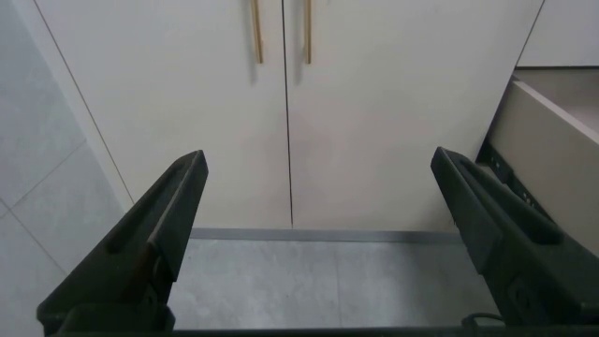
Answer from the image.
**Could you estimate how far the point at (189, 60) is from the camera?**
55.1 centimetres.

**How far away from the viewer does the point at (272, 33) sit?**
51.8 centimetres.

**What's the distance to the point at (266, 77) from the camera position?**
56.9 centimetres.

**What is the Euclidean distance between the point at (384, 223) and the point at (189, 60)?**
61.4 centimetres.

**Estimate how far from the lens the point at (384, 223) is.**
81.7 centimetres.

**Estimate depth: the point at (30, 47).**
53.0 centimetres.

